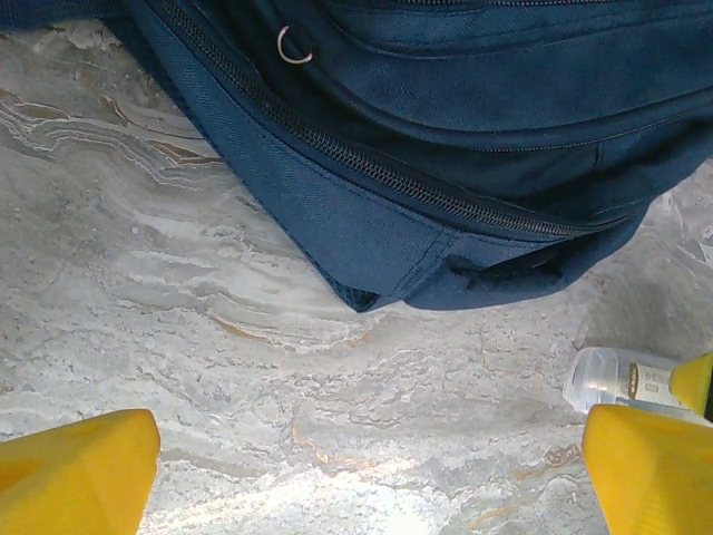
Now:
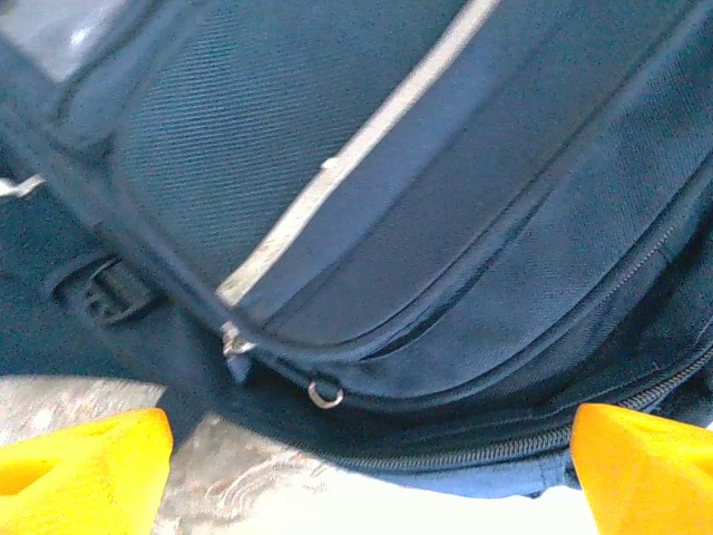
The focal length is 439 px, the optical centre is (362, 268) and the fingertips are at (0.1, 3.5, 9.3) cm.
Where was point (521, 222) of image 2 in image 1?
[559, 32]
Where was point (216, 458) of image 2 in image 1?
[54, 80]
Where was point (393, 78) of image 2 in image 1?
out of view
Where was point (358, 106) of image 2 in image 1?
out of view
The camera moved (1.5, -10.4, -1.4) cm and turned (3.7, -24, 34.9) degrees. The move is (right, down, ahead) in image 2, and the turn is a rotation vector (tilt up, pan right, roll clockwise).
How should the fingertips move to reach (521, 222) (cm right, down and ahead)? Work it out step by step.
Match in image 1: (559, 32)
Lens distortion: small
Without the rotation = (559, 32) rotated by (-3.7, 24, -34.9) degrees = (590, -125)
Parallax in y = -125 - 222 = -347 px
Pixels from centre = -125 - 268 = -393 px
Depth = (focal length * move down - pixels from centre * move ahead) / parallax = (439 * (-10.4) - (-393) * (-1.4)) / (-347) = (-4565.6 - 550.2) / (-347) = -5115.8 / (-347) = 14.7 cm
Right of the camera = (x - centre x) * depth / focal length = (521 - 362) * 14.7 / 439 = 5.3 cm
Down from the camera = (y - centre y) * depth / focal length = (222 - 268) * 14.7 / 439 = -1.5 cm
Offset = (right, down, depth) - fingertips = (5.3, -1.5, 14.7) - (0.1, 3.5, 9.3) = (5.2, -5.0, 5.4) cm
Between the fingers? no
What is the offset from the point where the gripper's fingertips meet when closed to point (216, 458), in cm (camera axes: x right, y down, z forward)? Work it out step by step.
Match in image 1: (54, 80)
Lens distortion: small
Without the rotation = (54, 80) rotated by (-3.7, 24, -34.9) degrees = (239, 262)
Parallax in y = 262 - 458 = -196 px
Pixels from centre = 262 - 268 = -6 px
Depth = (focal length * move down - pixels from centre * move ahead) / parallax = (439 * (-10.4) - (-6) * (-1.4)) / (-196) = (-4565.6 - 8.4) / (-196) = -4574 / (-196) = 23.3 cm
Right of the camera ~ -7.8 cm
Down from the camera ~ 10.3 cm
Offset = (right, down, depth) - fingertips = (-7.8, 10.3, 23.3) - (0.1, 3.5, 9.3) = (-7.9, 6.8, 14.0) cm
Between the fingers? no
